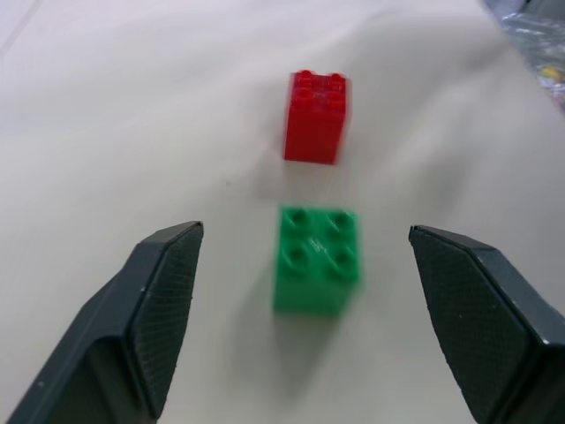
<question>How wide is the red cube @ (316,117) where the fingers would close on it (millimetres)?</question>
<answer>30</answer>
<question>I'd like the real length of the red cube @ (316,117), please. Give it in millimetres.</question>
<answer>48</answer>
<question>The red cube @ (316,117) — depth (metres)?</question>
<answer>0.180</answer>
